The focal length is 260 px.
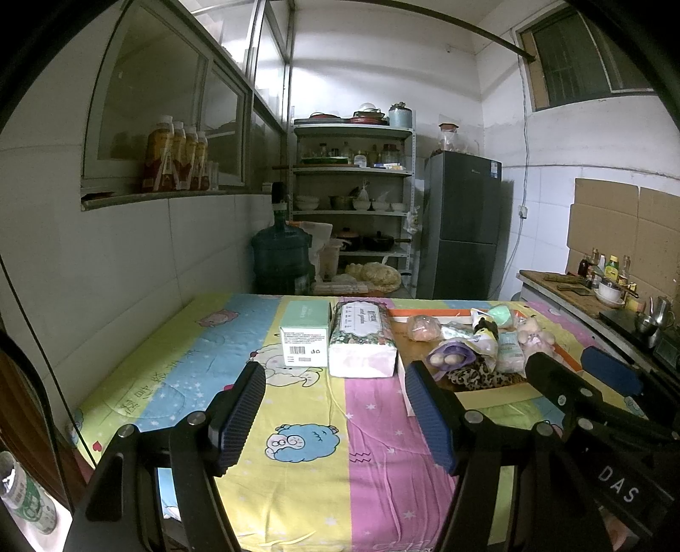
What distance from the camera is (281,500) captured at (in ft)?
0.540

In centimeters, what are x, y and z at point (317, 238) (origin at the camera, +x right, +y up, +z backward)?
(-11.1, 32.3, -143.5)

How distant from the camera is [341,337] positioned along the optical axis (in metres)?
0.318

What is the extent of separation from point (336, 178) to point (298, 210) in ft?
1.524

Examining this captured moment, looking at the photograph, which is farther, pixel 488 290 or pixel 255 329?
pixel 488 290

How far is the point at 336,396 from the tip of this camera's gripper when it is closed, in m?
0.184

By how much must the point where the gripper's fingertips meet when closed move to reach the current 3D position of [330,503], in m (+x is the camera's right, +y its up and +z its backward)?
(-0.006, -0.135, -0.034)

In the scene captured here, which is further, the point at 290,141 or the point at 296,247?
the point at 290,141

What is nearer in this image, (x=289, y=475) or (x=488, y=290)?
(x=289, y=475)

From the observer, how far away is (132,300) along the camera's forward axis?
365 mm

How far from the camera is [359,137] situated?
77.98 inches

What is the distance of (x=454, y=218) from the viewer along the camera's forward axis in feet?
5.854

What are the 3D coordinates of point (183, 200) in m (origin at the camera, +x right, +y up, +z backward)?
(-0.374, 0.234, -0.525)

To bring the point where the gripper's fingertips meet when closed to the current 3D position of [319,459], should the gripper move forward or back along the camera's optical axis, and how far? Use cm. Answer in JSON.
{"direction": "forward", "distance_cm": 7.9}

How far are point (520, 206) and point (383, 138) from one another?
1.307m

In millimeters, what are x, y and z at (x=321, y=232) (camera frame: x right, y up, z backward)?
(-87, 358, -1427)

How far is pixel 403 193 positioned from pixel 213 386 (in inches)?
87.31

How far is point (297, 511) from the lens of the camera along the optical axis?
155mm

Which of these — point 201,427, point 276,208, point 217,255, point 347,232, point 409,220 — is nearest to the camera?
point 201,427

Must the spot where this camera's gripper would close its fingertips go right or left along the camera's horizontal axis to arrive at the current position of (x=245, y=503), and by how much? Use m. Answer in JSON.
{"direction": "left", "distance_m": 0.077}

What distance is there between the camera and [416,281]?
231.1 cm

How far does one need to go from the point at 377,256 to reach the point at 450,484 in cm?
209.3

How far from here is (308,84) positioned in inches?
72.14

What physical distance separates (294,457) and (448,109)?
282.7 centimetres

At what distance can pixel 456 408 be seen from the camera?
0.078 metres

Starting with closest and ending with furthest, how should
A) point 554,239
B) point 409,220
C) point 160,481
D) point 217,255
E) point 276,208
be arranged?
point 160,481
point 217,255
point 276,208
point 554,239
point 409,220

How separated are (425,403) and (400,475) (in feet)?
0.518
